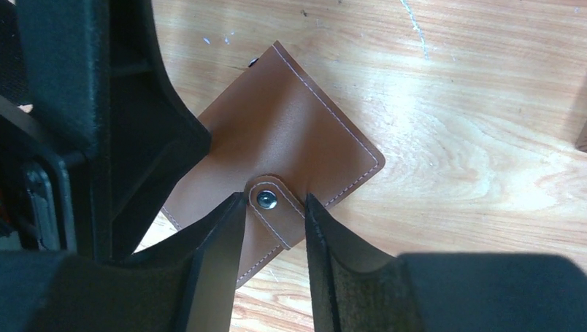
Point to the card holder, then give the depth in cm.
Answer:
[285, 128], 14.7 cm

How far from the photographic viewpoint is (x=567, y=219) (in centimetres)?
15.2

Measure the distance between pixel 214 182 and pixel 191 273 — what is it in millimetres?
90

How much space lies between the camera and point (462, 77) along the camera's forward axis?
0.478 ft

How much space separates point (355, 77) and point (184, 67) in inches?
3.54

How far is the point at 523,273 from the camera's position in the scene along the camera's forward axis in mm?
33

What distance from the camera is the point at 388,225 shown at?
0.166m

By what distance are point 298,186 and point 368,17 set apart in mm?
86

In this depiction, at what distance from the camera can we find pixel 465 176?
155 millimetres

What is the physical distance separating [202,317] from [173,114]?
0.226ft

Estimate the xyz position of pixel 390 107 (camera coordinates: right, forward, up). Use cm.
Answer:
(4.7, 15.3, 2.8)

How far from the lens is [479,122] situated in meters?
0.149

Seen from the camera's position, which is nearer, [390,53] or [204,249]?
[204,249]

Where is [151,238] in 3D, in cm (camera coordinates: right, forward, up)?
(-8.8, 19.1, -4.5)

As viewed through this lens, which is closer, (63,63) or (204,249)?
(63,63)

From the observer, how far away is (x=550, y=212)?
153 millimetres

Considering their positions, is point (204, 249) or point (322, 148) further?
point (322, 148)

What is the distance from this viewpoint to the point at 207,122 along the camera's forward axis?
0.506 ft
